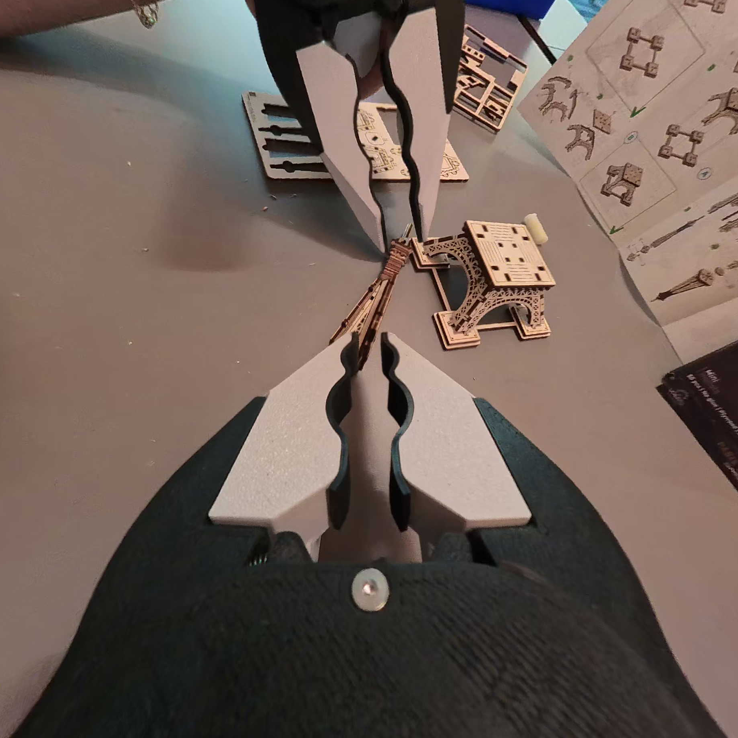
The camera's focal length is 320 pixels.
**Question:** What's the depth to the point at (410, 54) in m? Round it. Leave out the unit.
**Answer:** 0.15

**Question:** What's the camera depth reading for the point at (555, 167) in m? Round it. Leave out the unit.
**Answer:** 0.32

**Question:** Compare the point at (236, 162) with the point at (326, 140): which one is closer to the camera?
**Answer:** point at (326, 140)

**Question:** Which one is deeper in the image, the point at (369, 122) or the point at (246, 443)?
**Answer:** point at (369, 122)

